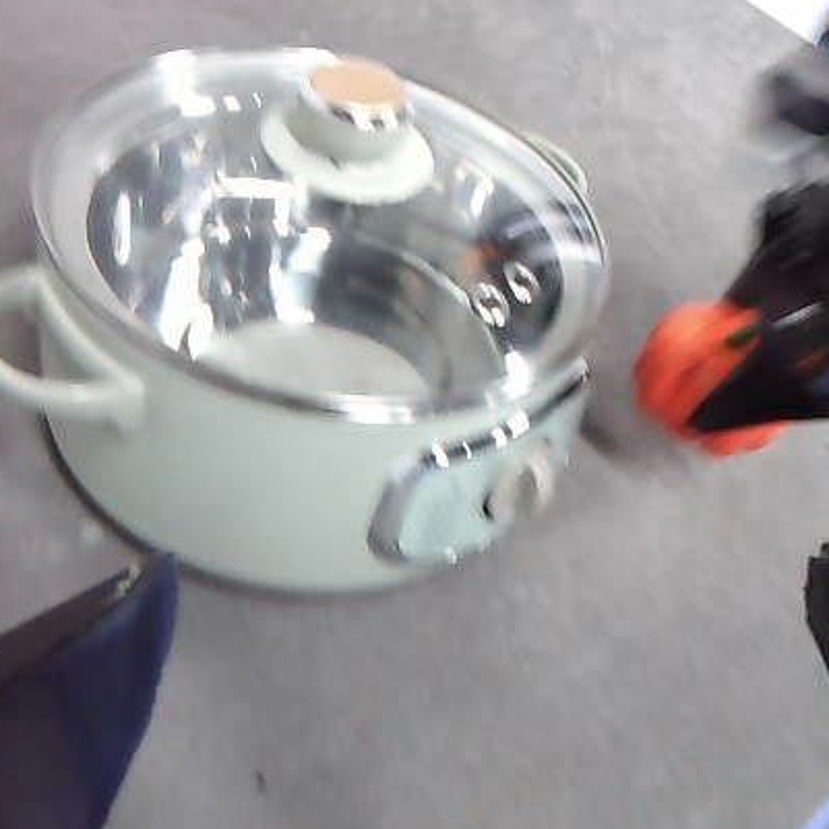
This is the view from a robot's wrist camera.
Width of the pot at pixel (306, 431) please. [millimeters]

235 mm, roughly.

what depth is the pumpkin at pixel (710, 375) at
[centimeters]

46.2 cm or so.

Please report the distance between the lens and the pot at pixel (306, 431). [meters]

Estimated at 0.334 m.

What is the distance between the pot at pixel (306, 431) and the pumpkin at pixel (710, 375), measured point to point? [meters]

approx 0.216 m

